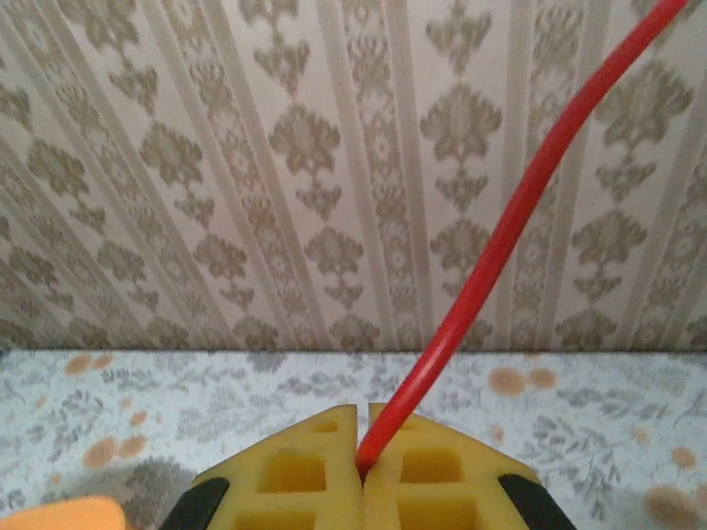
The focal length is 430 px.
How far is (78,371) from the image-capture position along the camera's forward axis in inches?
24.96

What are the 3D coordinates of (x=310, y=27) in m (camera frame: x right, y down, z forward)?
(-0.036, -0.186, 0.334)

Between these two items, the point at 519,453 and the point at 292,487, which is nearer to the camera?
the point at 292,487

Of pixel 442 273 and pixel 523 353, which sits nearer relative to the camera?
pixel 442 273

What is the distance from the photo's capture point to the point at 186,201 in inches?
18.34

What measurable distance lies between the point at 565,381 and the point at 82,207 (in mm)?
589

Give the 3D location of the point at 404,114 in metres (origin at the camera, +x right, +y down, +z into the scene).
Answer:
(0.041, -0.130, 0.371)

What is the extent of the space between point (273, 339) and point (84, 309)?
284 mm

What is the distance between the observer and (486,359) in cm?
53.0

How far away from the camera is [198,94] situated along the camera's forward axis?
1.257 ft

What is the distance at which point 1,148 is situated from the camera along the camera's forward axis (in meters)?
0.452

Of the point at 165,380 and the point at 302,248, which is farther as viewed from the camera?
the point at 165,380

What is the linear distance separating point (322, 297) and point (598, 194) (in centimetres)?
31.9

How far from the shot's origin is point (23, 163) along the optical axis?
1.514 feet

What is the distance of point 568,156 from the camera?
375 millimetres

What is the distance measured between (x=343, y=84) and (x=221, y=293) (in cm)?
31.8

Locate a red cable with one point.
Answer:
[508,232]

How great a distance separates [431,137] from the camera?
0.381 meters
